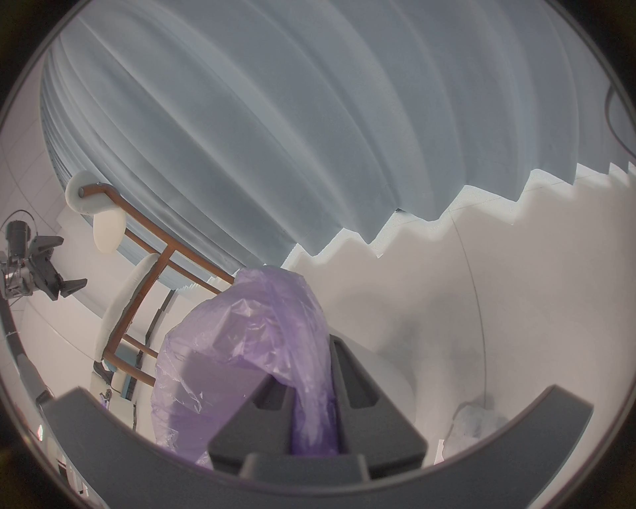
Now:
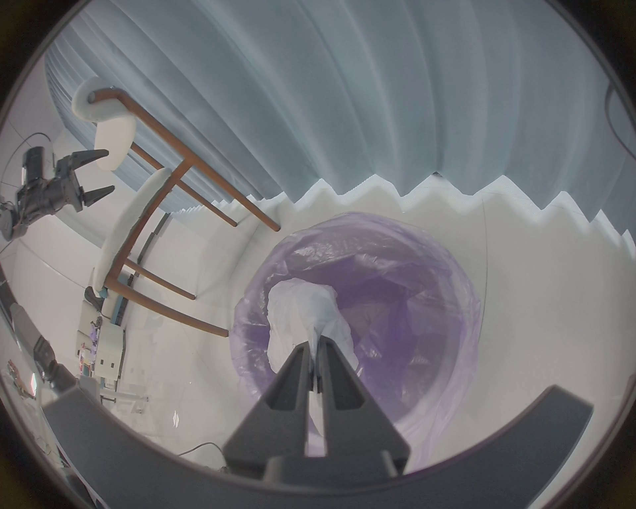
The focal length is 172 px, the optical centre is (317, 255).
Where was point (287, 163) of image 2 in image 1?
[261, 236]
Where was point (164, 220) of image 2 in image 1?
[170, 297]
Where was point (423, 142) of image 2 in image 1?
[371, 185]
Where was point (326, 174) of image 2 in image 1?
[297, 239]
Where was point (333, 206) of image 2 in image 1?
[311, 267]
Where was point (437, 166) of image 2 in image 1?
[397, 203]
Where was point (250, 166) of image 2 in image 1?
[231, 243]
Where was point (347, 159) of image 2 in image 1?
[311, 222]
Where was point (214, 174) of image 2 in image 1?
[196, 256]
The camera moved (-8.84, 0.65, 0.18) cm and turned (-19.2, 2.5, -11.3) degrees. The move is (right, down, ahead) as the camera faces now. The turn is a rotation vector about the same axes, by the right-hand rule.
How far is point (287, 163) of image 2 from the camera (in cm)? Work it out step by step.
In image 1: (261, 236)
Lens distortion: too large to triangulate
Depth ≈ 51.8 cm
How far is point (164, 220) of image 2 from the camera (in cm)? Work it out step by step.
In image 1: (170, 297)
Lens distortion: too large to triangulate
Depth ≈ 229.6 cm
